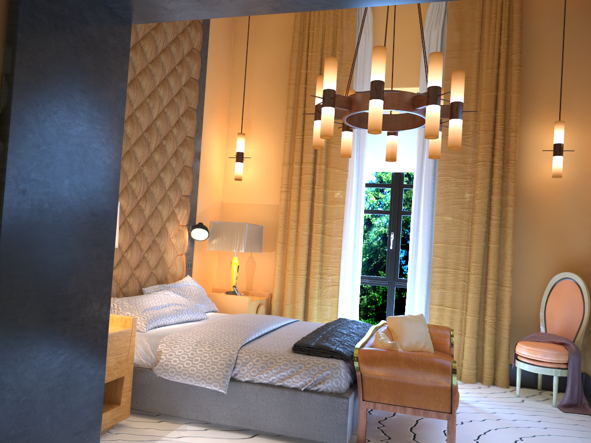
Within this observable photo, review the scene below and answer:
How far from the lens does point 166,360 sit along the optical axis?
3303 millimetres

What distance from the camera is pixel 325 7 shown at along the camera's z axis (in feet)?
6.27

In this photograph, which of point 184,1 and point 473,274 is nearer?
point 184,1

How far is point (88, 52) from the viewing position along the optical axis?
193 cm

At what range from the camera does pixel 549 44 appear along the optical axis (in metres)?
5.11

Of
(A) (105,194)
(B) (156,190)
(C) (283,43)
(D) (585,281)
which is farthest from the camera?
(C) (283,43)

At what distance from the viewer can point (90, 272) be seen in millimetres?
2009

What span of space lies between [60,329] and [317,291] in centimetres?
375

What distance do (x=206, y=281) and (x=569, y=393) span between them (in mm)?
3701

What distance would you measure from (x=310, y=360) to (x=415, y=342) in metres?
1.41

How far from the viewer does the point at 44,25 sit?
5.64 feet

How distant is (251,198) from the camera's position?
5.93 m

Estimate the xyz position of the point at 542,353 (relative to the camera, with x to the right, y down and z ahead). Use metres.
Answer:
(2.10, 1.03, 4.35)

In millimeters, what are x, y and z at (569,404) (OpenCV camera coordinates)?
(2301, 1444, 4300)

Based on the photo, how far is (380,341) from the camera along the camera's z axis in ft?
10.8

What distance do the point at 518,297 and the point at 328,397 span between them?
2861 millimetres

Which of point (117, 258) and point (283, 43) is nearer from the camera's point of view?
point (117, 258)

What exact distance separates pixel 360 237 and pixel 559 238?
6.37 feet

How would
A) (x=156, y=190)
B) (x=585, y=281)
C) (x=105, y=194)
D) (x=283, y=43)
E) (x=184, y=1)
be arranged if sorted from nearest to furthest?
(x=184, y=1) < (x=105, y=194) < (x=156, y=190) < (x=585, y=281) < (x=283, y=43)

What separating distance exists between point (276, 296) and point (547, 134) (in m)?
3.22

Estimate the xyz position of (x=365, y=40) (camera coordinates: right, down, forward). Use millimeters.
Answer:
(761, -2088, 5556)

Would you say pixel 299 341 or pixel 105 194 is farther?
pixel 299 341

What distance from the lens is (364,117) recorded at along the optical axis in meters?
3.89
